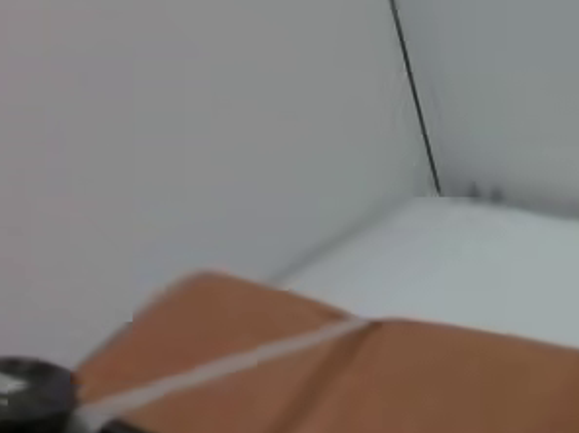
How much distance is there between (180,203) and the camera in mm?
917

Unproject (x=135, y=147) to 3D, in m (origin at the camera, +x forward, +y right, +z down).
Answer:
(0.884, -0.113, -0.051)

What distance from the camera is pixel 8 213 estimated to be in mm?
838

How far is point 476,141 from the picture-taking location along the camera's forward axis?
99.4 centimetres

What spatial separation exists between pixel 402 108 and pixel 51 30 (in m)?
0.337

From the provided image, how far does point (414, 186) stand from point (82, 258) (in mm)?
326

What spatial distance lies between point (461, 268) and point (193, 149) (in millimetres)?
225

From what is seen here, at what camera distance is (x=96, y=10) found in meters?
0.843

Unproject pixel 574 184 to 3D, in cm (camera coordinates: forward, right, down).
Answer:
(92.4, 22.6, -2.5)

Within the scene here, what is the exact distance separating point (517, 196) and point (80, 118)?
36.8cm

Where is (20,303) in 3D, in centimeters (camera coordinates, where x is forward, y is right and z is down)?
(85.6, -18.7, 6.0)

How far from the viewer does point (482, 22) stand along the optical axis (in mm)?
923

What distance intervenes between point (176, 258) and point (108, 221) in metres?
0.068

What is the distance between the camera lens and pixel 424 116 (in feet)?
3.411

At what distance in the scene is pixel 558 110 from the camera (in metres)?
0.899

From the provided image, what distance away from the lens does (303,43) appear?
0.956 metres

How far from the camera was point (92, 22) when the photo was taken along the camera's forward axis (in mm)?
843

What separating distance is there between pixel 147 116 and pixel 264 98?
106 mm
